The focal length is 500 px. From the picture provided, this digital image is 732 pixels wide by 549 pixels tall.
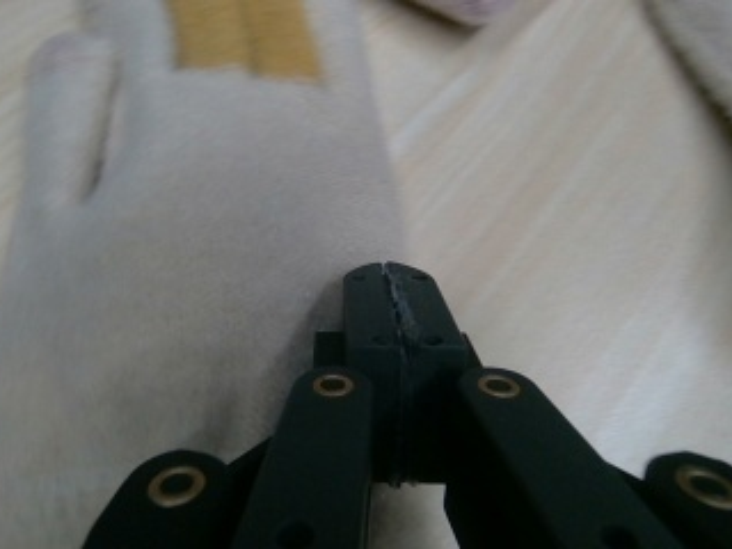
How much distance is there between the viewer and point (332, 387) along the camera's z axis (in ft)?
0.235

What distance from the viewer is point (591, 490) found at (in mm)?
52

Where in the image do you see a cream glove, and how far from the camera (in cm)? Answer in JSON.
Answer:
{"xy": [200, 264], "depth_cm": 9.8}

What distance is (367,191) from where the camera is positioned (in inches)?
5.06

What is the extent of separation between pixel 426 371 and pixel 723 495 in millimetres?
37

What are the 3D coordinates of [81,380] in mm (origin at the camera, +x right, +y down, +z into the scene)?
(-53, 20, 89)

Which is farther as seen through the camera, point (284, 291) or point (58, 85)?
point (58, 85)

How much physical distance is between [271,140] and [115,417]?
0.222ft

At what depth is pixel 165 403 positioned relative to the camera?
3.52 inches

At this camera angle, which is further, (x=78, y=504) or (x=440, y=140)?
(x=440, y=140)

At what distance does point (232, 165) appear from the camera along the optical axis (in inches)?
4.32

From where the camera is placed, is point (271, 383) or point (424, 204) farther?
point (424, 204)

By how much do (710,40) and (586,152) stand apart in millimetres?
60

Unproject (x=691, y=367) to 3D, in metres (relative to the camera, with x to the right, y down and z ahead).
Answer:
(0.077, 0.022, 0.121)

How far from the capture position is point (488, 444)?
61 mm

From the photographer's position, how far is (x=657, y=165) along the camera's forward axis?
14.1 centimetres

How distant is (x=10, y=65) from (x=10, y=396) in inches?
3.68

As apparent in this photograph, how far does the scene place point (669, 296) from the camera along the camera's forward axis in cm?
12.7
